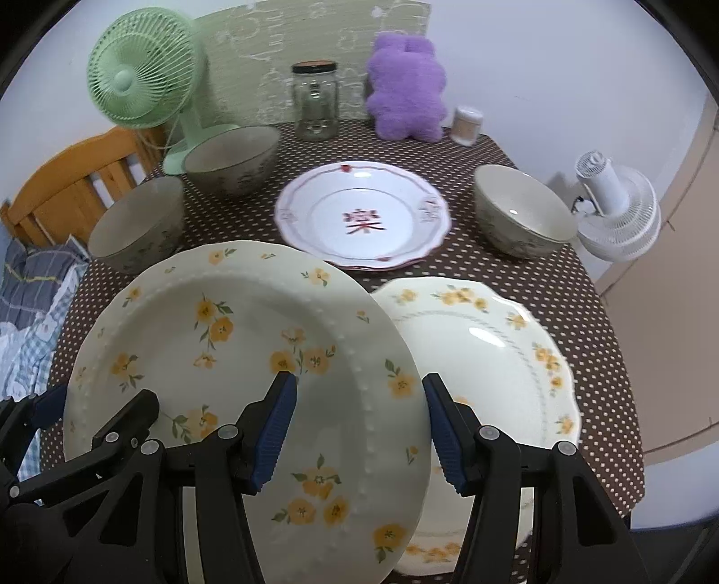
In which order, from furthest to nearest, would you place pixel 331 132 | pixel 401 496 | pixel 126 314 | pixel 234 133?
pixel 331 132 > pixel 234 133 > pixel 126 314 > pixel 401 496

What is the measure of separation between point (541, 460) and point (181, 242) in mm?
351

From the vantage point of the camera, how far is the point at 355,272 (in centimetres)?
24.8

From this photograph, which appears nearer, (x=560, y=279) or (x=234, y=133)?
(x=560, y=279)

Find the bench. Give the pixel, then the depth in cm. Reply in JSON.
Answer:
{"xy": [562, 279], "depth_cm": 26.0}

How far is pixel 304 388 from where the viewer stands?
11.9 centimetres

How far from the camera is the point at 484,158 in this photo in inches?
15.70

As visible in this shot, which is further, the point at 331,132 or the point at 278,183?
the point at 331,132

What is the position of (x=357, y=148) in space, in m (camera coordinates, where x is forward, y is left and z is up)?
(0.379, 0.000, 0.246)

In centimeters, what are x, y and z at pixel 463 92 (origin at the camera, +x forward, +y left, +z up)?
(40.3, -21.5, 43.4)

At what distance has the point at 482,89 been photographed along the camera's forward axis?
1.278 feet

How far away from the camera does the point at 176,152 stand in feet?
1.189

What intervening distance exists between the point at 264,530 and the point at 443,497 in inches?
4.46

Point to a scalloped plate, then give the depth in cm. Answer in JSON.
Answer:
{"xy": [494, 360], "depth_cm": 18.1}

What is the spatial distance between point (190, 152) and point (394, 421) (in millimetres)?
362

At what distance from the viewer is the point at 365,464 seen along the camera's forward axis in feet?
0.283

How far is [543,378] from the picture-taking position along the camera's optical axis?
0.172 m

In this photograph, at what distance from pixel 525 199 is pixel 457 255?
0.390 ft

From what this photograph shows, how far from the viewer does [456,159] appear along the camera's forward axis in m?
0.382
